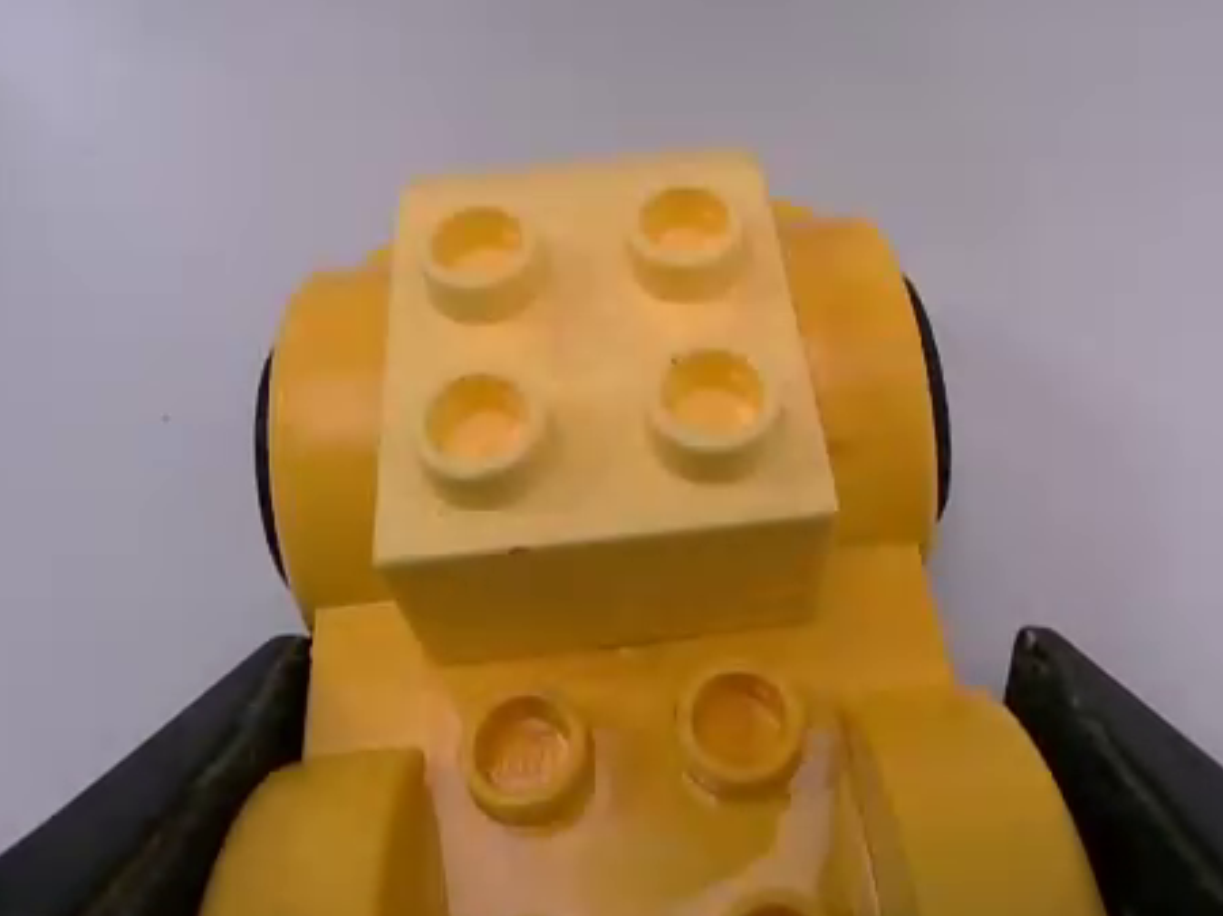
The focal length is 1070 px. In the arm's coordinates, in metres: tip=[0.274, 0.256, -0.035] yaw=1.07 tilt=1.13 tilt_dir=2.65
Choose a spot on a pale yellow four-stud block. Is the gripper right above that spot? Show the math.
Pale yellow four-stud block: pixel (601, 354)
Spot straight below the gripper: (671, 697)
Gap right in the image ≈ -0.004 m
Gap up in the image ≈ 0.014 m
Image right, in the arm's axes = (cos(yaw), sin(yaw)) = (cos(1.07), sin(1.07)) = (0.480, 0.877)
Image up, in the arm's axes = (-sin(yaw), cos(yaw)) = (-0.877, 0.480)
Move = gap right * image right + gap up * image up = -0.004 * (0.480, 0.877) + 0.014 * (-0.877, 0.480) = (-0.014, 0.003) m
Target = tip + move = (0.274, 0.256) + (-0.014, 0.003) = (0.260, 0.259) m
Length of the move = sqrt((-0.014)^2 + 0.003^2) = 0.014 m
Lined up (within 0.02 m)? 0.014 < 0.02, so yes
